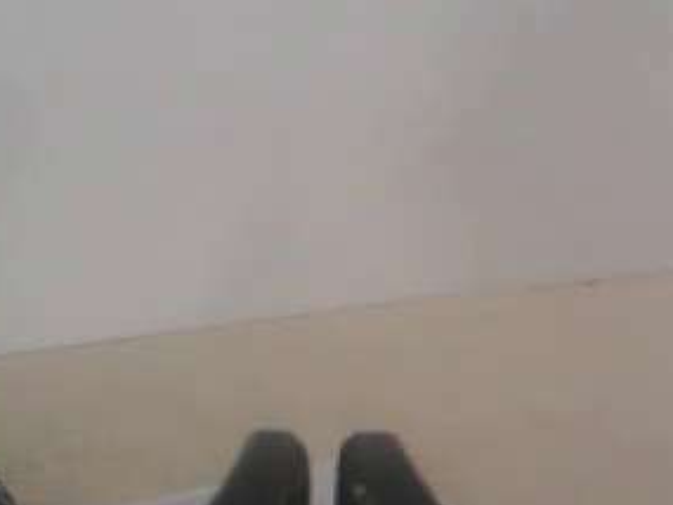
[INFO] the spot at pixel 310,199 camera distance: 0.796 m
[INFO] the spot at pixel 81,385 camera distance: 0.668 m
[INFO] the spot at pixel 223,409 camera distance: 0.660 m
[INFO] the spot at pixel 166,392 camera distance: 0.672 m
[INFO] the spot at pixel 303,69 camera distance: 0.752 m
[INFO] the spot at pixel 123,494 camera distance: 0.553 m
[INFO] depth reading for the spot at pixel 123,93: 0.682 m
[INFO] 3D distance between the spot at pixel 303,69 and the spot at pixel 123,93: 0.127 m
